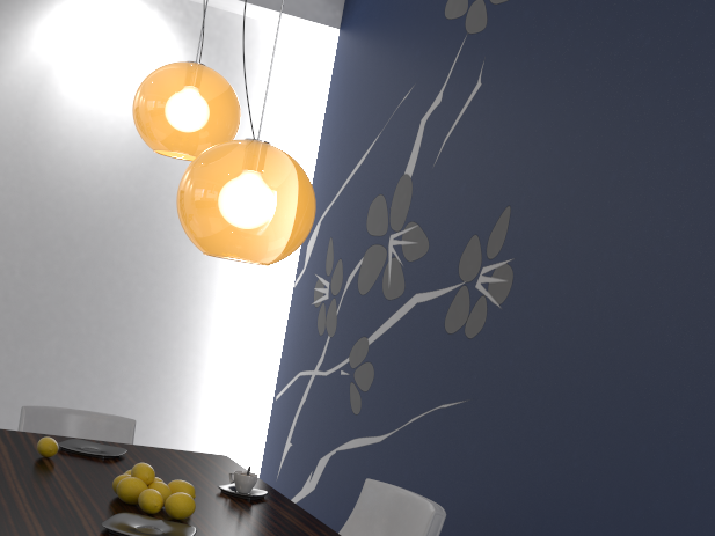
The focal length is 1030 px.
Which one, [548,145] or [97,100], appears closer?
[548,145]

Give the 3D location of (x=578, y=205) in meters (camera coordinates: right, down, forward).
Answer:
(0.83, -0.23, 3.94)

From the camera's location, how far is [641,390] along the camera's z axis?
135 inches

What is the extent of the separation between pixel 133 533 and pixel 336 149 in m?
3.97

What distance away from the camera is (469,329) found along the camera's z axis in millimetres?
4482

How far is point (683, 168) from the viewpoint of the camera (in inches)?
136

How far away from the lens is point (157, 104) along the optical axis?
10.6ft

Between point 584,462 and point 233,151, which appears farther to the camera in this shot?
point 584,462

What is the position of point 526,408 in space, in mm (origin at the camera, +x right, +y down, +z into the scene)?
(651, 542, 3993)

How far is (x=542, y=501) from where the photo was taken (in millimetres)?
3794

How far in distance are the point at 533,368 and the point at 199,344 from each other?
308 cm

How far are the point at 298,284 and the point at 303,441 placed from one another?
1043 millimetres

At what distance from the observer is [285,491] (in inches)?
237

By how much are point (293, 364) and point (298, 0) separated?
7.43ft

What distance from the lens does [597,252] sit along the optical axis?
3.78 meters

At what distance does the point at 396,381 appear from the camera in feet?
16.4

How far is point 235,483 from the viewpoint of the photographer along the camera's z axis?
3.38 m

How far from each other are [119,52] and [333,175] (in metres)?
1.53

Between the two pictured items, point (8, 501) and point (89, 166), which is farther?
point (89, 166)

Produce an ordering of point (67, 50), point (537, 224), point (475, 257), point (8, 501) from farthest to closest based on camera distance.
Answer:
1. point (67, 50)
2. point (475, 257)
3. point (537, 224)
4. point (8, 501)

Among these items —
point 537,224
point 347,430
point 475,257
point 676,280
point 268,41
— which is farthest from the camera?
point 268,41

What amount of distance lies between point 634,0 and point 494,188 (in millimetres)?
998

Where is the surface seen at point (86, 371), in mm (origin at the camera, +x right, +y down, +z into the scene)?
(-1682, 639, 6278)
